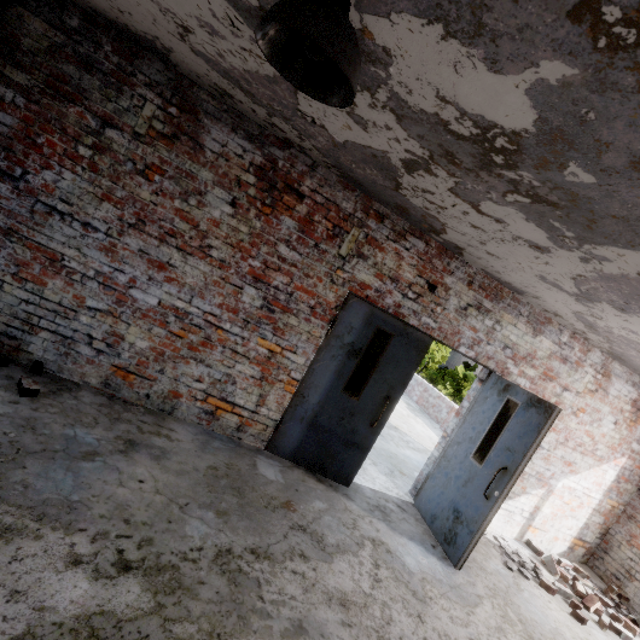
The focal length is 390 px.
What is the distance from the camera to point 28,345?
13.2 feet

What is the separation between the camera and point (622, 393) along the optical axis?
221 inches

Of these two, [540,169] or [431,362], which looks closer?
[540,169]

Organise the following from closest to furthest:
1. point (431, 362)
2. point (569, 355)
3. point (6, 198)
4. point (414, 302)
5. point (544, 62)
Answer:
point (544, 62), point (6, 198), point (414, 302), point (569, 355), point (431, 362)

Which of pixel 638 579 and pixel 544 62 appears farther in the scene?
pixel 638 579

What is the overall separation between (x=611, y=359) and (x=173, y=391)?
6.06 m

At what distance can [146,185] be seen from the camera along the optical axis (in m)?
3.95

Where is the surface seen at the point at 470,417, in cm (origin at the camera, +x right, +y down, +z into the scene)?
(206, 133, 506)

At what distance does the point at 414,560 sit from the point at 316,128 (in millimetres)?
4312

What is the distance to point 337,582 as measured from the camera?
10.2 feet

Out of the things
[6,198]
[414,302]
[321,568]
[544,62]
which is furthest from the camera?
[414,302]

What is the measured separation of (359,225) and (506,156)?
2.36 metres

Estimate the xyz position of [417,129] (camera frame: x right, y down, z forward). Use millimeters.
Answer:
(595, -1137, 2372)

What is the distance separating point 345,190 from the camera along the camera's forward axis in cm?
429

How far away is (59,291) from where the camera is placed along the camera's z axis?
3.99m

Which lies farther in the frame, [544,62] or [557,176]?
[557,176]

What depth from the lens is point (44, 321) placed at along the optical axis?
401 centimetres

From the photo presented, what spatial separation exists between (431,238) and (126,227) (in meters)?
3.28

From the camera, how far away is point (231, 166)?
13.3ft

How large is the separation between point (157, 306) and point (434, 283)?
3152 mm

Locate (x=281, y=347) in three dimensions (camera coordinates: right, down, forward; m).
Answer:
(-0.42, 0.33, 4.50)

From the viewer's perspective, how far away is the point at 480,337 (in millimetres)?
4961

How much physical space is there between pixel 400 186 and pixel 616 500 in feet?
21.6
